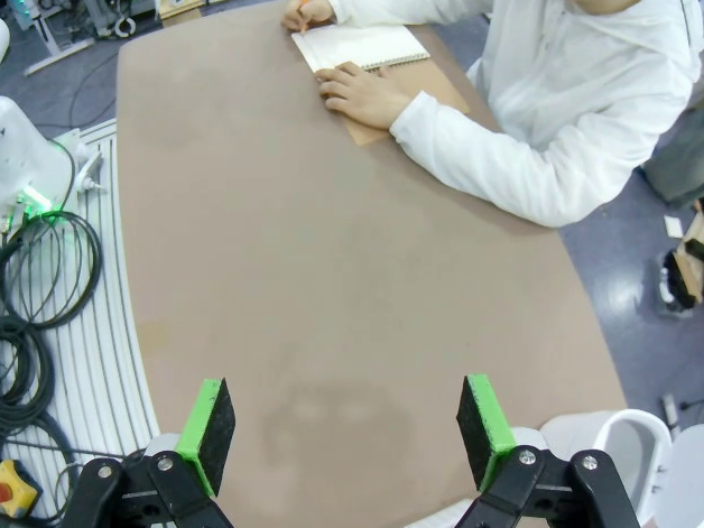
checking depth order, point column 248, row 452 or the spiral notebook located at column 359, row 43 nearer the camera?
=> Point column 248, row 452 sits closer.
